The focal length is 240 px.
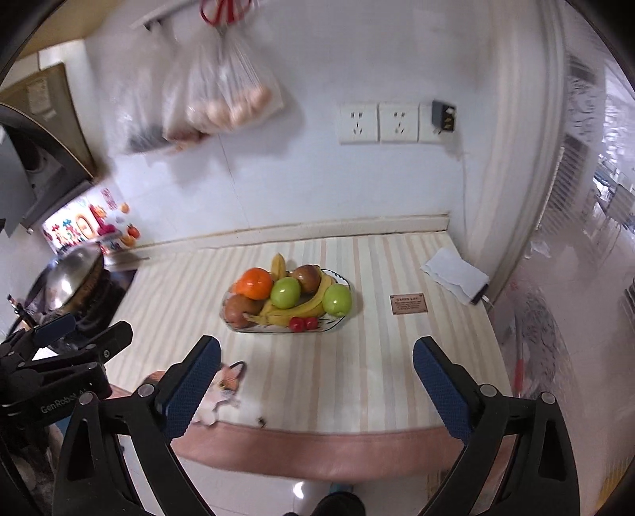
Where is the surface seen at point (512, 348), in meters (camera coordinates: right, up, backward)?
(0.620, -0.247, -0.560)

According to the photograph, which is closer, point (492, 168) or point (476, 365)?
point (476, 365)

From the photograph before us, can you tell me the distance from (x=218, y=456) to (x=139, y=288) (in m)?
0.574

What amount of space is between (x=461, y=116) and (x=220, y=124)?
0.512 metres

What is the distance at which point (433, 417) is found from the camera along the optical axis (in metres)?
0.312

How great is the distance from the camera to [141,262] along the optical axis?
72.9 centimetres

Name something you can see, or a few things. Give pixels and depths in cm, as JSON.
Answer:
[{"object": "brown label", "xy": [409, 304], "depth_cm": 47.8}, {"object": "folded white paper", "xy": [455, 274], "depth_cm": 48.7}, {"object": "white oval plate", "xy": [337, 324], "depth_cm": 47.2}]

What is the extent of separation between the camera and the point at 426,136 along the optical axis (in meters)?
0.449

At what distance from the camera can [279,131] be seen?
1.540ft

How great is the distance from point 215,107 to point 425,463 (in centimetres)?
69.6

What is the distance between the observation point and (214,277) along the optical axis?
617 mm

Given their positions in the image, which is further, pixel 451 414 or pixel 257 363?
pixel 257 363

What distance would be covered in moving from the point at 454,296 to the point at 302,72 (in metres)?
0.564

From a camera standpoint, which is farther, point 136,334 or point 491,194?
point 136,334

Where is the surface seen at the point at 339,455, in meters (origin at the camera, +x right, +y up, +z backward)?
(0.035, -0.283, -0.296)

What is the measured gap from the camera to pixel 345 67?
0.356 meters

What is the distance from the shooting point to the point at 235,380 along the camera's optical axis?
409 millimetres

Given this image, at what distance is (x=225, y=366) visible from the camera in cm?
43.1
